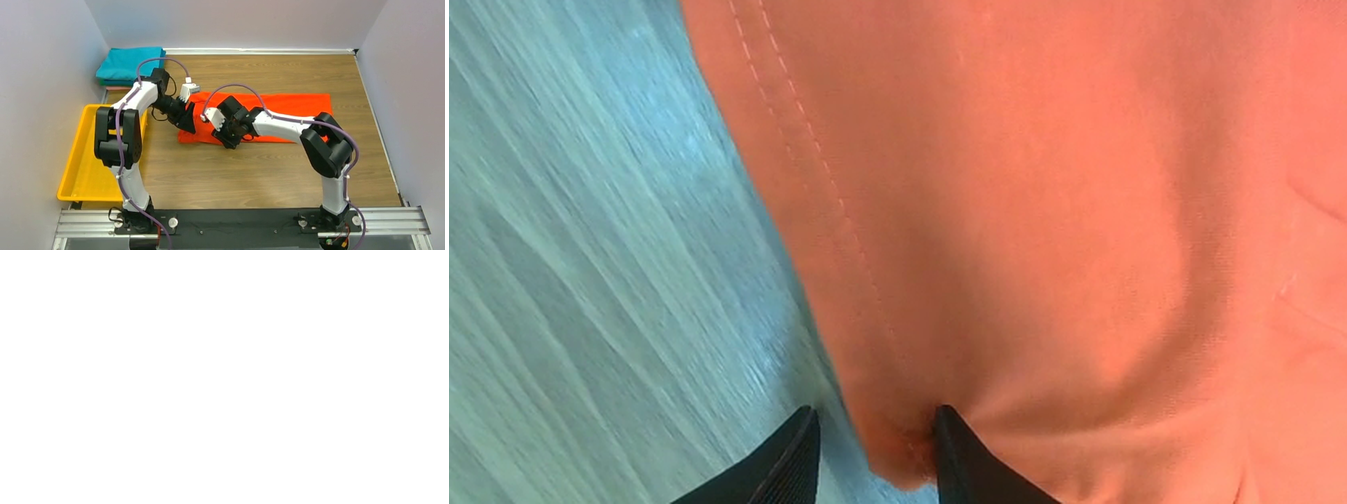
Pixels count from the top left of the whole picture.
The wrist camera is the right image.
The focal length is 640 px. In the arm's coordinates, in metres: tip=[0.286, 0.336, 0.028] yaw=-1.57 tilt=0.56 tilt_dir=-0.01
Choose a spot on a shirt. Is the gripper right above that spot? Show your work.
Shirt: pixel (1054, 190)
Spot straight below the gripper: (875, 415)
Gap right in the picture ≈ 0.037 m
Gap up in the picture ≈ 0.053 m
Picture right, in the arm's axes = (cos(yaw), sin(yaw)) = (cos(-1.57), sin(-1.57)) = (0.001, -1.000)
Picture up, in the arm's axes = (-sin(yaw), cos(yaw)) = (1.000, 0.001)
Move = gap right · picture right + gap up · picture up = 0.037 · (0.001, -1.000) + 0.053 · (1.000, 0.001) = (0.053, -0.037) m
New position = tip + move = (0.286, 0.336) + (0.053, -0.037) = (0.339, 0.299) m
Distance to move = √(0.053² + (-0.037)²) = 0.065 m
Lined up (within 0.02 m)? 0.065 ≥ 0.02, so no
